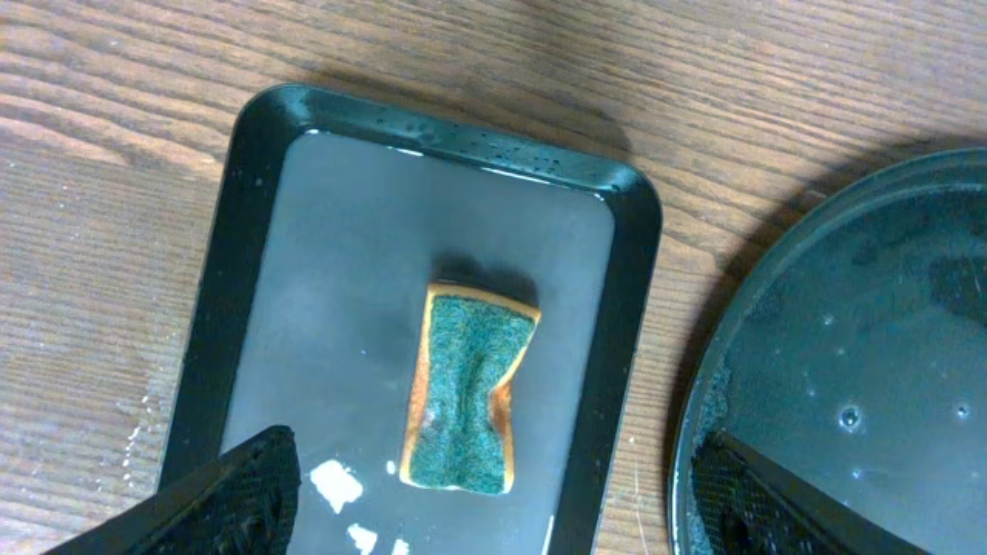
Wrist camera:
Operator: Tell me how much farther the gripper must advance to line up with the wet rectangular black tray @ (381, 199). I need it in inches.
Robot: 7 inches
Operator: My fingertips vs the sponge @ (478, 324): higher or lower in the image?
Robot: lower
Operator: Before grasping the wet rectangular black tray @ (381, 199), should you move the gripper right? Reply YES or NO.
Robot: NO
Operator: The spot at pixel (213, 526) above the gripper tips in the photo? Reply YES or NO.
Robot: NO
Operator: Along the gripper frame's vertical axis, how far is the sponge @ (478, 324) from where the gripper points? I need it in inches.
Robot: 2 inches down
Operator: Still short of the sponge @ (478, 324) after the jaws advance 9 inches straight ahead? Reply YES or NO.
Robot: NO
